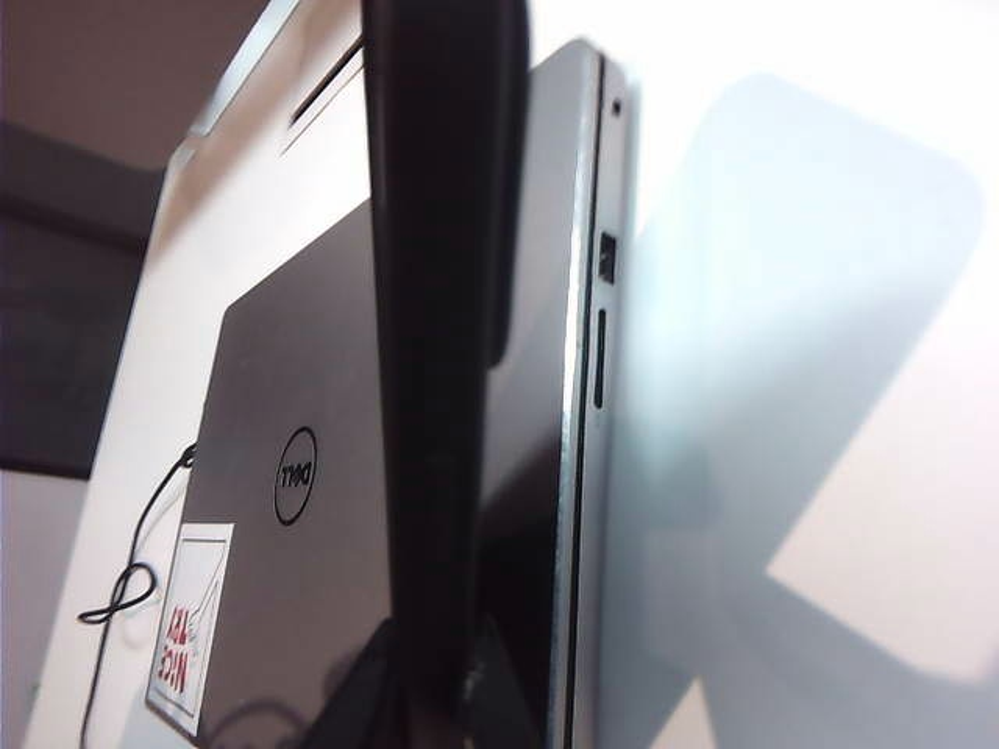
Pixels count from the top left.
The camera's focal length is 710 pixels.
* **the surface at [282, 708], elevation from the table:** 0.7 inches
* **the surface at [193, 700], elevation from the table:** 0.7 inches
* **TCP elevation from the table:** 2.8 inches
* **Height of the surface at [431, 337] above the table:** 3.9 inches
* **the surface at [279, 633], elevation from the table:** 0.7 inches
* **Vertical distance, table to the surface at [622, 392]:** 0.0 inches
